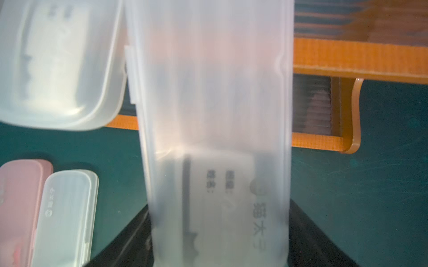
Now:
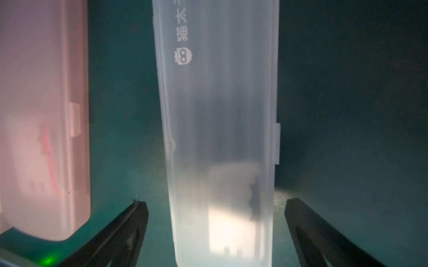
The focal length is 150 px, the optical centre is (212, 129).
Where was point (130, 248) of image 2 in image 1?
on the gripper
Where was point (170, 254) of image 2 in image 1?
out of view
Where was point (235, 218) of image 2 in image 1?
out of view
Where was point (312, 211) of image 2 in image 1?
on the gripper
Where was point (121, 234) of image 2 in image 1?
on the gripper
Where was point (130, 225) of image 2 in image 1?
on the gripper
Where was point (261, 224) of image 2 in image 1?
out of view
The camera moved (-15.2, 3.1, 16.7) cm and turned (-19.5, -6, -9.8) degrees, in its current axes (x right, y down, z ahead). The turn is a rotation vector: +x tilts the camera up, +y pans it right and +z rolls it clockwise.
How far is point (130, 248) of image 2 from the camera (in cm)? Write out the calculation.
Same point in image 1: it moves with the camera, so can't triangulate
Estimated depth ≈ 8.3 cm
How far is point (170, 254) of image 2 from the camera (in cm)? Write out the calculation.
Same point in image 1: out of view, so can't triangulate
Estimated depth ≈ 13.9 cm
